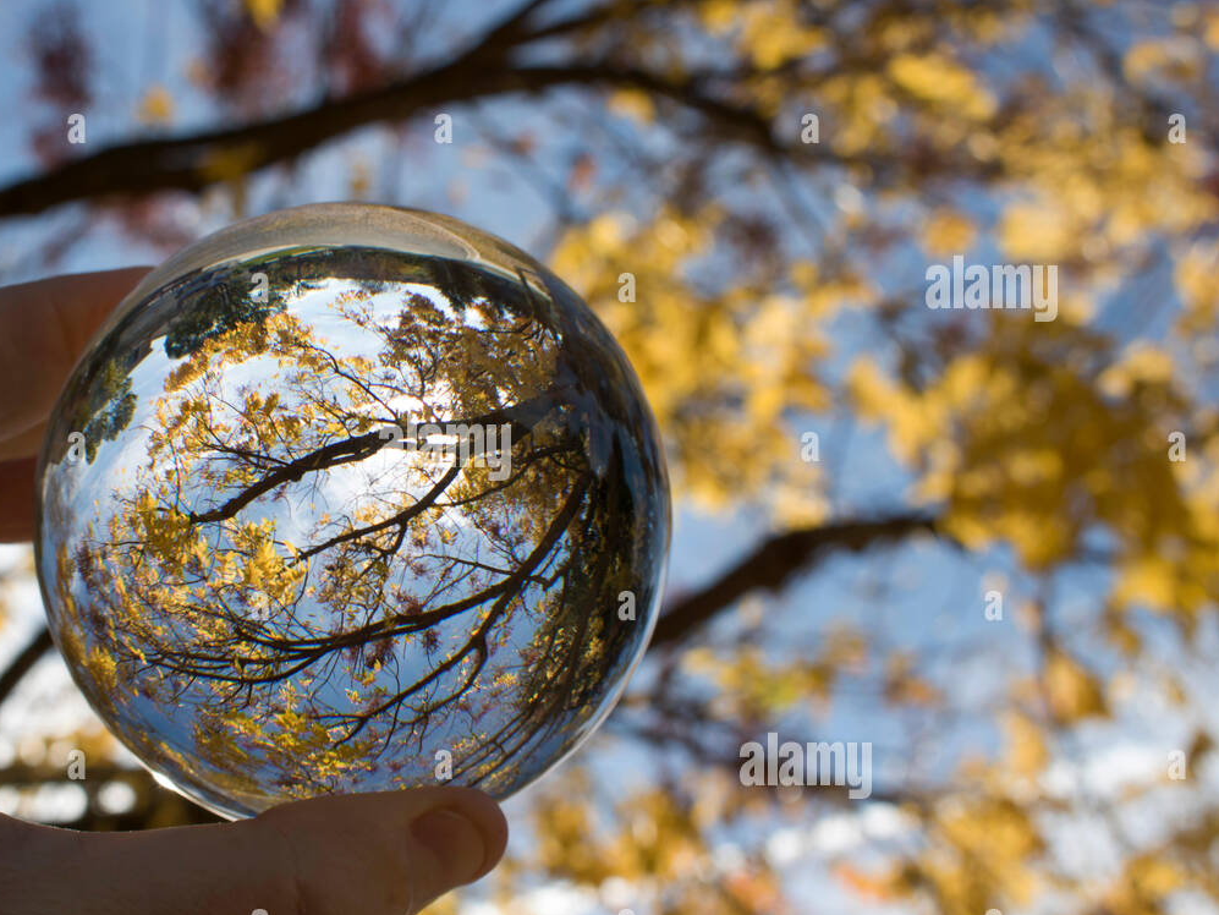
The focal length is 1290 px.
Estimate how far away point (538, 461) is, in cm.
16.2
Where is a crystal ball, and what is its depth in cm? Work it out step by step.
Position in the image: (350, 514)
Edge pixels: (40, 548), (665, 476)
Size in the image = sqrt((665 - 40)^2 + (548 - 476)^2) = 629 px
Physical size: about 8.0 cm
Distance from the camera = focal length * physical size / size in the image = 1290 * 8.0 / 629 = 16.4 cm
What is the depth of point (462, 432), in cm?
15.7
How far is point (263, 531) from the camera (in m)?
0.155
